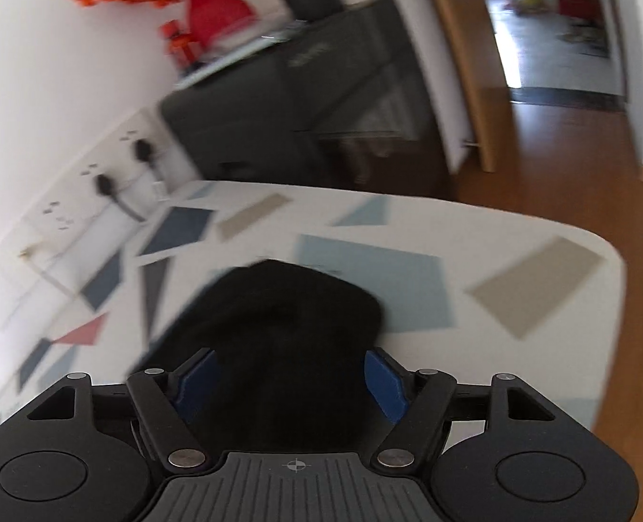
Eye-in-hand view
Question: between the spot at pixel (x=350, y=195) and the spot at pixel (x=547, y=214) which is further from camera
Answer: The spot at pixel (x=547, y=214) is further away.

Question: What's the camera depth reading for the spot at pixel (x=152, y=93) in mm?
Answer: That's 486 mm.

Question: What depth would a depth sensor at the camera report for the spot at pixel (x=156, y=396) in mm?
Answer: The camera is 76 mm from the spot at pixel (x=156, y=396).

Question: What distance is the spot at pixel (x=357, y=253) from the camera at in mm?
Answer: Somewhere near 263 mm.

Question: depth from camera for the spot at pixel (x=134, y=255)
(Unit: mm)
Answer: Estimated at 442 mm.

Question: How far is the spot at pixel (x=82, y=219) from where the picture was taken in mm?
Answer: It's 446 mm away.

